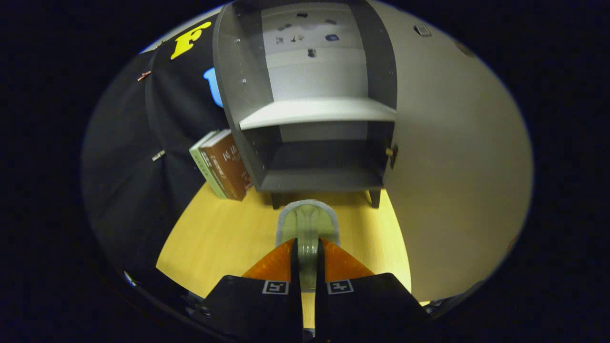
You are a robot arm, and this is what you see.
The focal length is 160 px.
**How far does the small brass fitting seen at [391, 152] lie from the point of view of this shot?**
~0.320m

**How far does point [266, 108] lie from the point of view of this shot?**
~0.394m

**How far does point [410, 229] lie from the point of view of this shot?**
~0.231m

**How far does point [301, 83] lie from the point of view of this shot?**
~0.445m

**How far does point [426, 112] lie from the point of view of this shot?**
~0.161m

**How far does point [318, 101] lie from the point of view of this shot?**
~0.406m

